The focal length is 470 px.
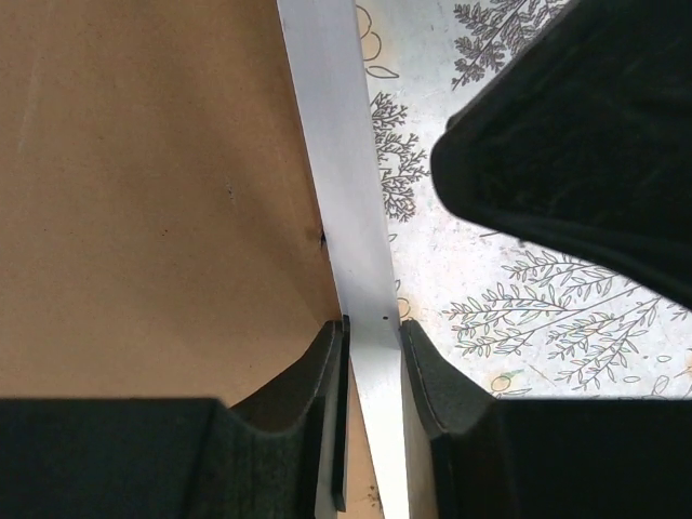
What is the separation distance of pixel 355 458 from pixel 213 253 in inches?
3.90

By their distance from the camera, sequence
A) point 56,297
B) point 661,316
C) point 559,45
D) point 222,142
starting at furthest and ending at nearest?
point 661,316 → point 56,297 → point 222,142 → point 559,45

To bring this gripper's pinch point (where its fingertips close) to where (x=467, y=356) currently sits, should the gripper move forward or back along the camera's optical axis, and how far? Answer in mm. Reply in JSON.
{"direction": "forward", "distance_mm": 35}

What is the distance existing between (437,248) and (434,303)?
0.023 metres

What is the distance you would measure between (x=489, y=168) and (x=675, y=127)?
23 mm

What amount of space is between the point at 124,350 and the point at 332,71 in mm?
110

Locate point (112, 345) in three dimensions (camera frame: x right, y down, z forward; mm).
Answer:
(-75, 28, 156)

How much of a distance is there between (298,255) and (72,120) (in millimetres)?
68

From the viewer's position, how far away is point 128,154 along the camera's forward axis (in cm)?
12.8

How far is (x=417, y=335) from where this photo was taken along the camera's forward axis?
120 mm

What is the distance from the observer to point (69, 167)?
130 millimetres

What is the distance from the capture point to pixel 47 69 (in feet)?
0.391

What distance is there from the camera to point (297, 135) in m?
0.126

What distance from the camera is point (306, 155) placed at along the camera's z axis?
0.419 feet

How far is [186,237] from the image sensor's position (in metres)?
0.139

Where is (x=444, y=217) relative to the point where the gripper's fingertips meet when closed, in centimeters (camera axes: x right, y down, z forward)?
(2.4, -3.5, 0.8)

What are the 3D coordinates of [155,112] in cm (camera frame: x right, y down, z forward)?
(-4.9, -3.8, 12.3)

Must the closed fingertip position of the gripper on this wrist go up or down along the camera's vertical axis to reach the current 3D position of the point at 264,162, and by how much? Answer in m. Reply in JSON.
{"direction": "up", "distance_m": 0.047}

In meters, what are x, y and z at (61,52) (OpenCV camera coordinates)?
(-0.068, -0.050, 0.117)

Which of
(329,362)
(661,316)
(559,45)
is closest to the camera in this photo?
(559,45)

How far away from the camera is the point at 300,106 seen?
0.401 ft

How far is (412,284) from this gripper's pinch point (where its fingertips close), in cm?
2.7

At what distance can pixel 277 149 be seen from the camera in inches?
5.01

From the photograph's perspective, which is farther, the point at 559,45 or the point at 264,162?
the point at 264,162

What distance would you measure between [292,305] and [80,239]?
2.49 inches

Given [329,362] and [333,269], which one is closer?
[329,362]

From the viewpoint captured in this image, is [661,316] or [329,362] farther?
[661,316]
